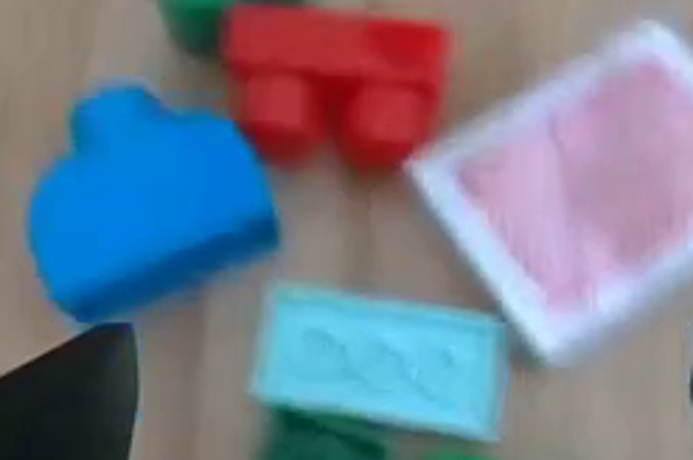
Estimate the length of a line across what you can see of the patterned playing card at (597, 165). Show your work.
Physical size: about 7.0 cm
Edge pixels: (539, 82), (682, 287)
Size in pixels = sqrt((682 - 539)^2 + (287 - 82)^2) = 250 px
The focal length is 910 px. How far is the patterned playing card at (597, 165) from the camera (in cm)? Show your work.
Distance = focal length * physical size / size in pixels = 910 * 7.0 / 250 = 25.5 cm
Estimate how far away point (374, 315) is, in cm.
24.9
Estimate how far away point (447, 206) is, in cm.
25.1
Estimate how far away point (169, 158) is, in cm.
24.4
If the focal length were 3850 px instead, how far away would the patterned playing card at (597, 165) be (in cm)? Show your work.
Distance = focal length * physical size / size in pixels = 3850 * 7.0 / 250 = 107.8 cm
